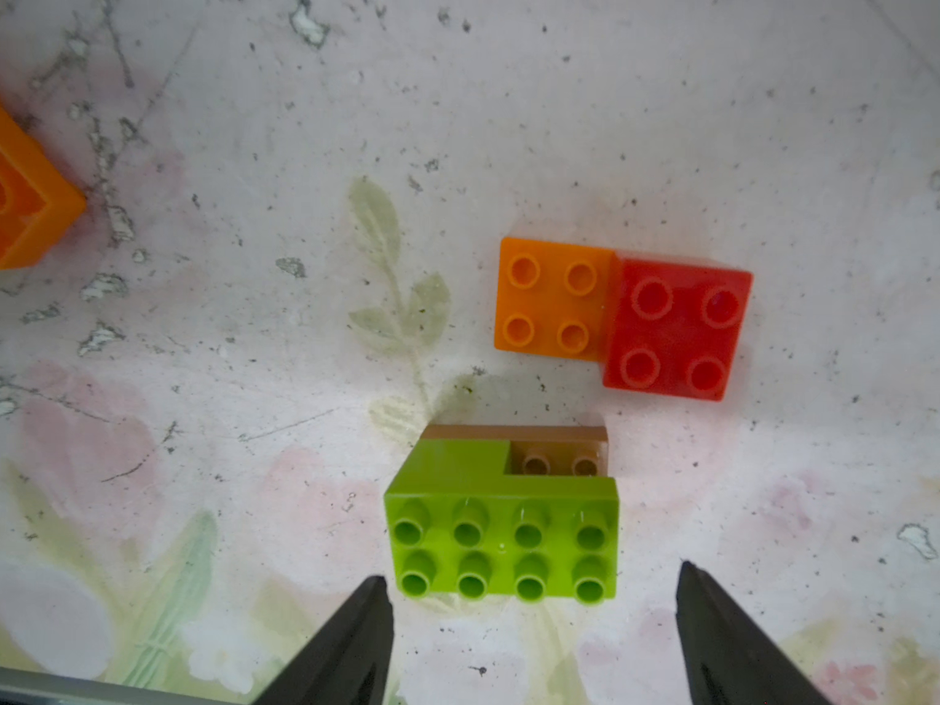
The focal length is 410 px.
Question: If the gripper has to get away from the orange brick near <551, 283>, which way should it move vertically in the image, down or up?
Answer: down

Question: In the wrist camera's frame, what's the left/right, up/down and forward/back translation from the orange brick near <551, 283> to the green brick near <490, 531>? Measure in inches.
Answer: left by 0.7 inches / down by 2.5 inches / back by 0.3 inches

